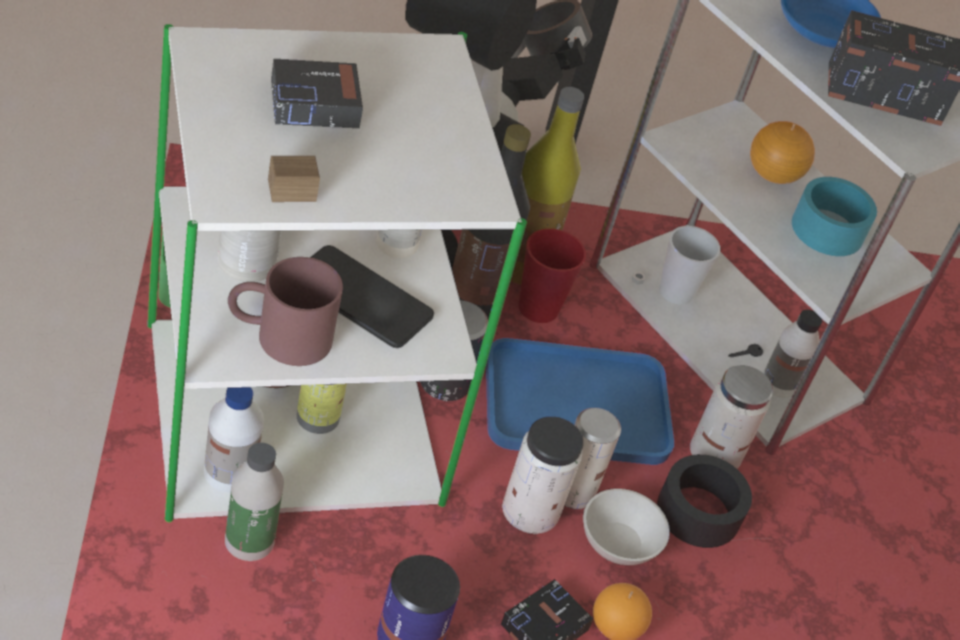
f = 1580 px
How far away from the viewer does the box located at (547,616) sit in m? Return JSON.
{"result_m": 1.76}
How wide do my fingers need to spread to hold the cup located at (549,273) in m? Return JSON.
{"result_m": 0.07}
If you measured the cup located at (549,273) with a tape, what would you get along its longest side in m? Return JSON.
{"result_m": 0.12}
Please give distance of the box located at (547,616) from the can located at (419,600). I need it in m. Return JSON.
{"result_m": 0.18}
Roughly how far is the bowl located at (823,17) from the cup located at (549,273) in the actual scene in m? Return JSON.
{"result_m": 0.46}
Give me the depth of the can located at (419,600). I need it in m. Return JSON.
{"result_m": 1.64}
